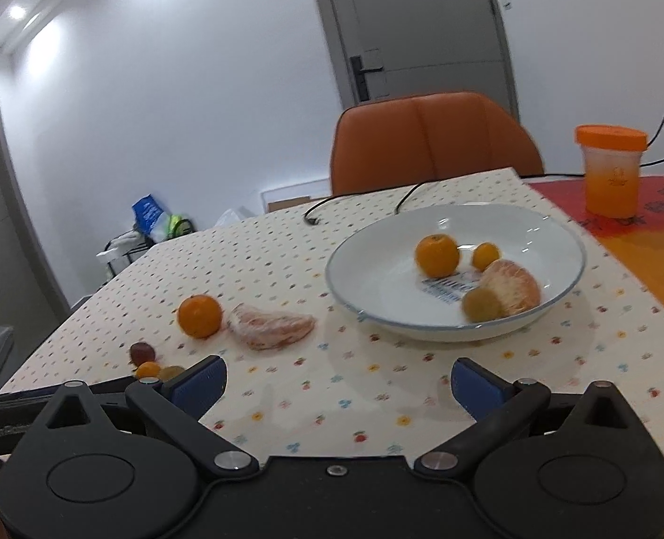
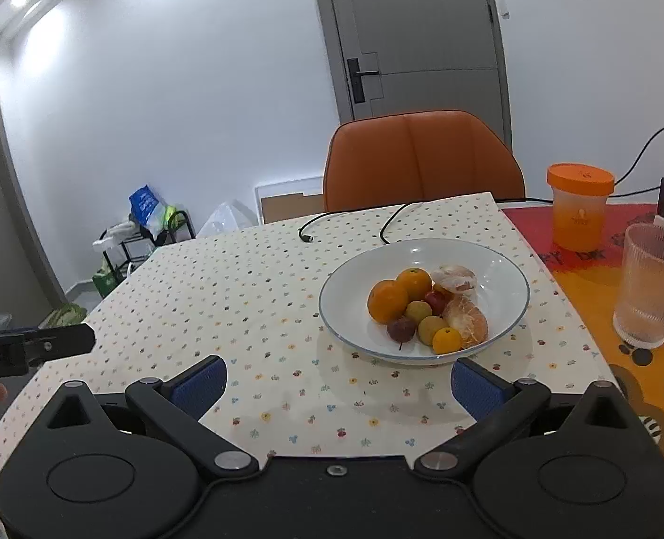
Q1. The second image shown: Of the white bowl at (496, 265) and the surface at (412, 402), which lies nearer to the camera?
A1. The surface at (412, 402).

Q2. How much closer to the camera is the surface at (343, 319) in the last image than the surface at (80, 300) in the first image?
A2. 80.0 inches.

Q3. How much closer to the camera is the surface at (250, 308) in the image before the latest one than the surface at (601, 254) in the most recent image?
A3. 3.1 inches.

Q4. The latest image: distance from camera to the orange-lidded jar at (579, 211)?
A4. Approximately 14.8 inches.

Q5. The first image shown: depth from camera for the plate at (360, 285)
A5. Approximately 11.4 inches.

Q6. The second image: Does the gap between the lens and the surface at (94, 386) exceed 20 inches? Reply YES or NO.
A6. NO.

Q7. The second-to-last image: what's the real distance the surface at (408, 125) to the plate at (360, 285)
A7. Approximately 21.9 inches.

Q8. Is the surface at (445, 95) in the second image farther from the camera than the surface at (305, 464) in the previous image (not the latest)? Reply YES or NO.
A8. YES.

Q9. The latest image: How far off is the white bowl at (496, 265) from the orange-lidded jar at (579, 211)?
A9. Approximately 6.5 inches.

